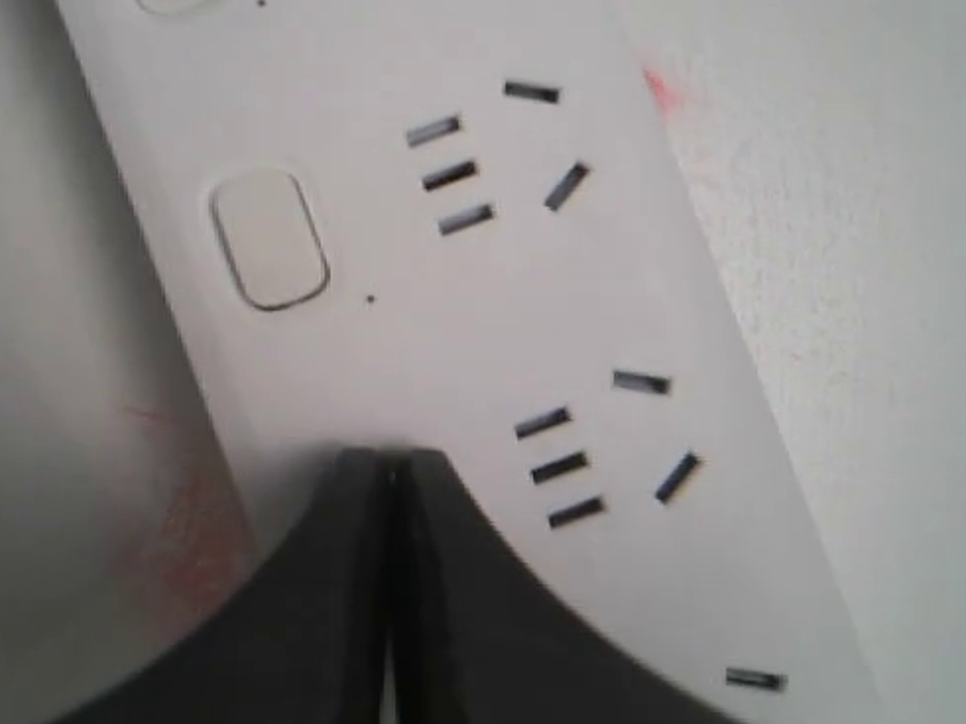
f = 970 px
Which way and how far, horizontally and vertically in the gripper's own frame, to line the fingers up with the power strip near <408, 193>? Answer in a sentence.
To center the power strip near <408, 193> on the tool axis, the gripper moves 3 millimeters right and 42 millimeters up.
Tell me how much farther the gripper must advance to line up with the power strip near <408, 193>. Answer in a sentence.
For the fingertips to be even with the power strip near <408, 193>, the arm must advance 25 millimeters.
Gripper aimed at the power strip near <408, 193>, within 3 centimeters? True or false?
False.
